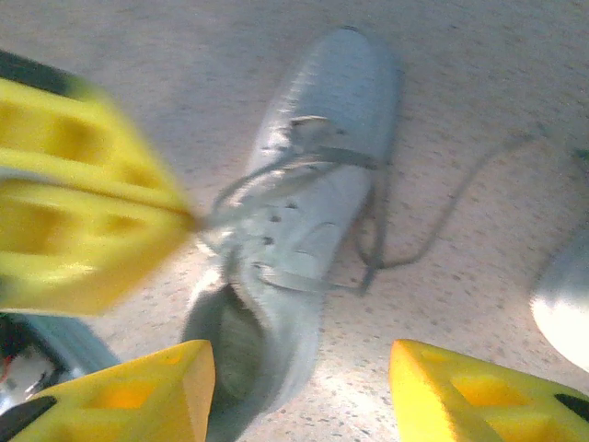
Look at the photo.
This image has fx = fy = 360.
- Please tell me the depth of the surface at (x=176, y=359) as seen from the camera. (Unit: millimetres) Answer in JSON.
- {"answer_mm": 79}
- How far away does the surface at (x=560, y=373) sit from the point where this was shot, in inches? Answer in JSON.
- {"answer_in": 8.8}
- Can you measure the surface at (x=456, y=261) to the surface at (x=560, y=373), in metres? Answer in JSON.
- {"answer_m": 0.091}
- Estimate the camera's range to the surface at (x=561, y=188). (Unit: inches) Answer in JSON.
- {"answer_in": 9.0}
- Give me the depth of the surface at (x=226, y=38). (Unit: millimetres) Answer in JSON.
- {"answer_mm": 323}
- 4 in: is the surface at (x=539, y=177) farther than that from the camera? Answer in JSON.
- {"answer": true}
